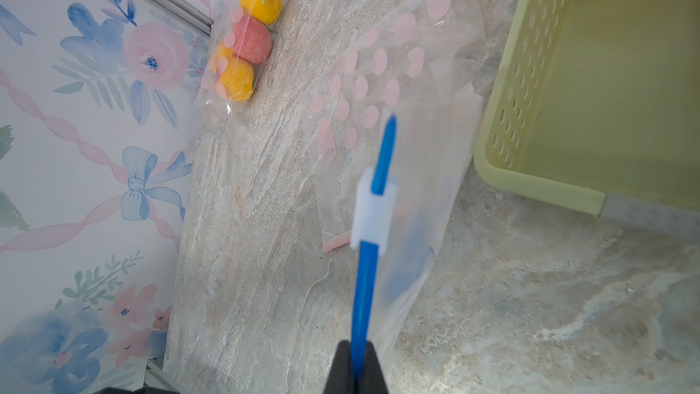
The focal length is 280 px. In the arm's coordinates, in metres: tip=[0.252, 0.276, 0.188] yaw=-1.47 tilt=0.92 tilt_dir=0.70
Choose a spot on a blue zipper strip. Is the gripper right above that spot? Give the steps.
Blue zipper strip: pixel (363, 285)
Going straight down, the gripper lands at: (487, 309)
Offset right in the image ~ 0.010 m (as if seen from straight overhead; perspective puts the point's pixel left of the landing spot)
Offset up in the image ~ 0.023 m
Image right, in the arm's axes = (cos(yaw), sin(yaw)) = (cos(-1.47), sin(-1.47)) = (0.101, -0.995)
Image up, in the arm's axes = (-sin(yaw), cos(yaw)) = (0.995, 0.101)
Move = offset right * image right + offset up * image up = 0.010 * (0.101, -0.995) + 0.023 * (0.995, 0.101) = (0.024, -0.008) m
New position = tip + move = (0.252, 0.276) + (0.024, -0.008) = (0.276, 0.268) m
Distance to move = sqrt(0.024**2 + (-0.008)**2) = 0.025 m
Lined up (within 0.02 m)? 0.025 >= 0.02, so no
